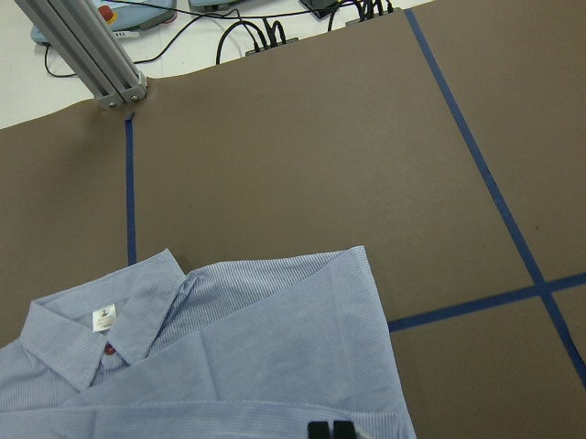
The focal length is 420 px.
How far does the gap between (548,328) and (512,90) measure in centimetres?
27.2

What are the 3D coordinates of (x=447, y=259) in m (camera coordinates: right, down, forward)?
(0.149, 0.040, 0.413)

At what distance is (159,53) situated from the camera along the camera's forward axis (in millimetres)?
785

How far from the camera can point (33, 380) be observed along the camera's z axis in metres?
0.418

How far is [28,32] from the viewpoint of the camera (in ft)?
2.911

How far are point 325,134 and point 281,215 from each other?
0.380 feet

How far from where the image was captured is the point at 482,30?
0.533 meters

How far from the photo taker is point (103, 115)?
0.583 meters

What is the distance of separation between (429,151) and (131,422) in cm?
40.3

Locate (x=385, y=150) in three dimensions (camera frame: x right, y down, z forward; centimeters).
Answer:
(10.3, -7.7, 48.1)

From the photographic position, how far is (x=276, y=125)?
524 millimetres

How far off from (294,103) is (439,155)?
0.622 feet

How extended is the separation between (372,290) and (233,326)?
14.0 cm

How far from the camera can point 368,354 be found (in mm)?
385

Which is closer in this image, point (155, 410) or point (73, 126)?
point (155, 410)

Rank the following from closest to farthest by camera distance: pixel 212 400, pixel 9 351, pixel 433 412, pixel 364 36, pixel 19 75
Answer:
pixel 433 412
pixel 212 400
pixel 9 351
pixel 364 36
pixel 19 75

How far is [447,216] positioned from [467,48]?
23.7 cm

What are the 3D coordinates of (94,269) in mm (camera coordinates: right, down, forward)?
(-226, 58, 481)

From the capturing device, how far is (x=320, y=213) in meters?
0.460

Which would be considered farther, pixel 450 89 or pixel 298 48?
pixel 298 48

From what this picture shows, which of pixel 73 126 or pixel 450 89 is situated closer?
pixel 450 89

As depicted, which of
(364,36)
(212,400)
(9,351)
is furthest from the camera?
(364,36)

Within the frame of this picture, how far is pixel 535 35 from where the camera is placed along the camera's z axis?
1.691 feet
